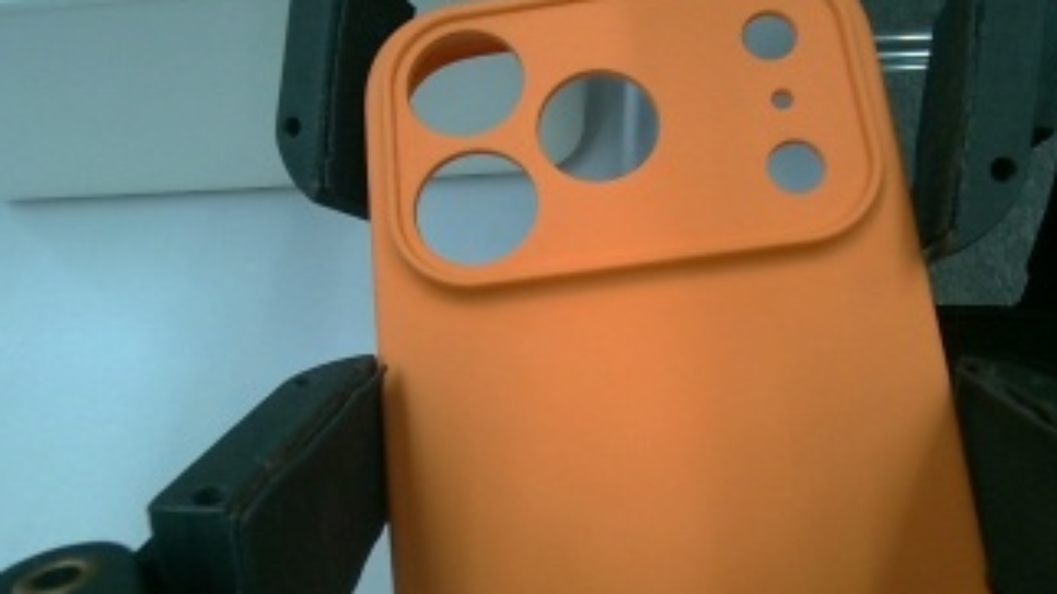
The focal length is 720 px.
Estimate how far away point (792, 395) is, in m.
0.086
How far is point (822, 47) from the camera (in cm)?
9.3
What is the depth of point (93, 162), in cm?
27.5
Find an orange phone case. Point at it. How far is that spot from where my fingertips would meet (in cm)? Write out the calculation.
Where the fingertips would meet: pixel (648, 401), depth: about 11.4 cm
Orange phone case: pixel (687, 530), depth: about 8.3 cm
Forward = object depth - fingertip depth = 8.3 - 11.4 = -3.1 cm
Right of the fingertips: about 0.2 cm
Down from the fingertips: about 1.3 cm
Straight-line distance = sqrt(forward^2 + right^2 + down^2) = sqrt((-3.1)^2 + 0.2^2 + 1.3^2) = 3.4 cm
